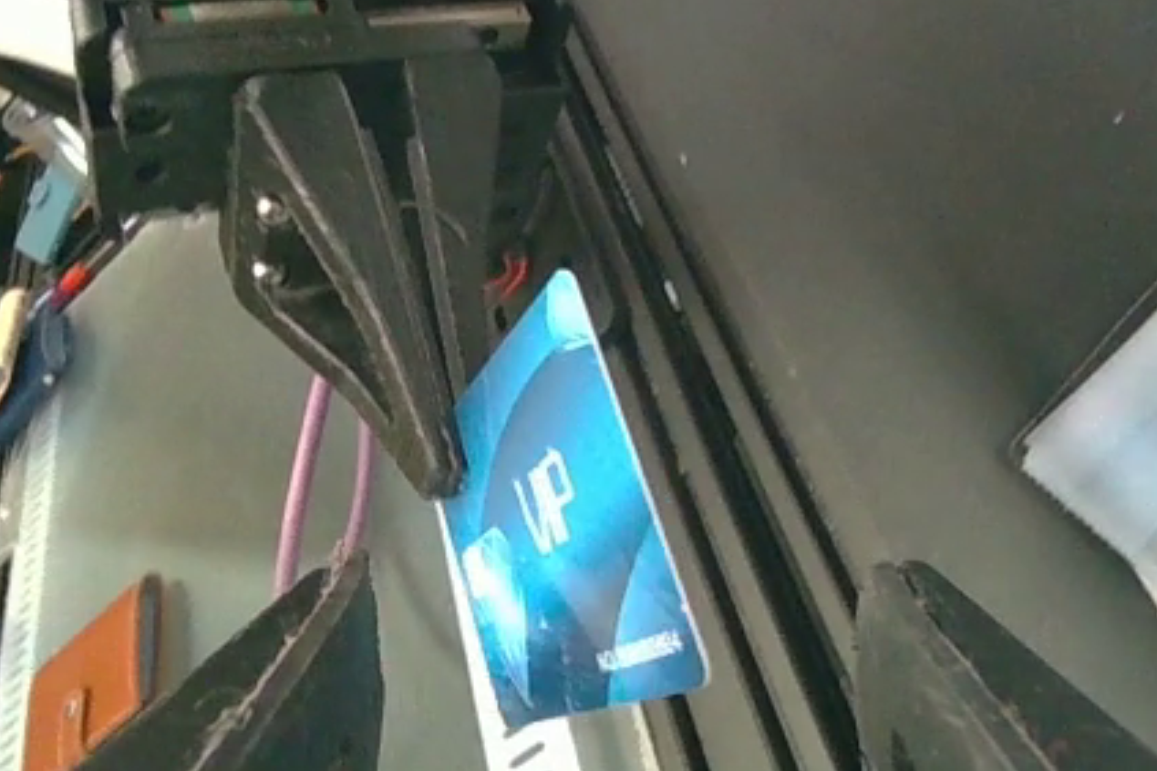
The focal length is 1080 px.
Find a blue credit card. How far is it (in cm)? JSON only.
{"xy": [583, 621], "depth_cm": 14.9}
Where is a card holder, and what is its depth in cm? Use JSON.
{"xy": [91, 690], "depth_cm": 55.6}
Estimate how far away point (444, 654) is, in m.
0.432
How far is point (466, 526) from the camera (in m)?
0.191
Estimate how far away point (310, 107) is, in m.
0.195
